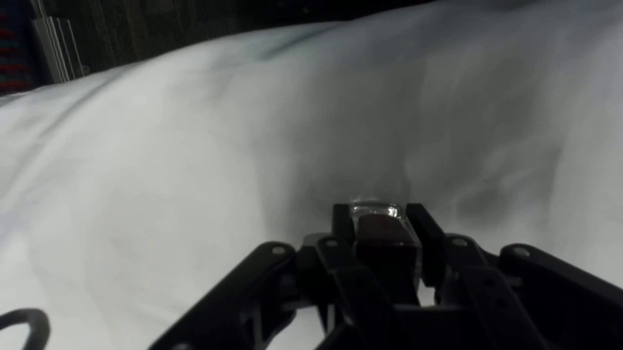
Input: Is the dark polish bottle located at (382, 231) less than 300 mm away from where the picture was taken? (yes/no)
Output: Yes.
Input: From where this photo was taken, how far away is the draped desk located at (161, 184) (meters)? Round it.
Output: Roughly 0.19 m.
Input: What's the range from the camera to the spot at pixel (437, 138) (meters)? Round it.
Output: Roughly 0.16 m.
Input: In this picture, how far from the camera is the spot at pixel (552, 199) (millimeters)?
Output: Roughly 166 mm.
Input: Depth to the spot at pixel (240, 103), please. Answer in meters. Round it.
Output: Roughly 0.17 m.
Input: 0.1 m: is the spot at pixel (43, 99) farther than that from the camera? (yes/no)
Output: Yes.
